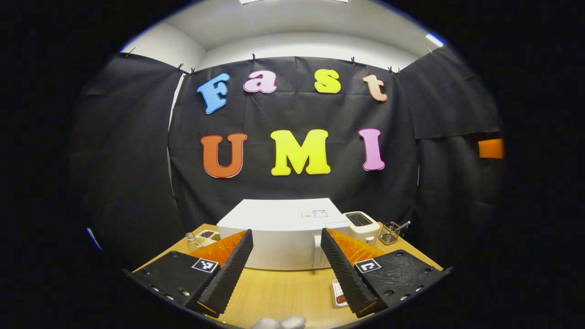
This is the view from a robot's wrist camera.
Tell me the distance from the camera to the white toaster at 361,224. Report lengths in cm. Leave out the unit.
46.1
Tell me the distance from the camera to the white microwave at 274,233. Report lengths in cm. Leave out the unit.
33.9
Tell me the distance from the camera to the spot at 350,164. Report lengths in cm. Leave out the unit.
77.7
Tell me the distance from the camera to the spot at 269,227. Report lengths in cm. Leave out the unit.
34.9
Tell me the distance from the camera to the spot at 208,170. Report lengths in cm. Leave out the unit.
75.4
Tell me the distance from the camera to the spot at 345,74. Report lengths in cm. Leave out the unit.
78.9
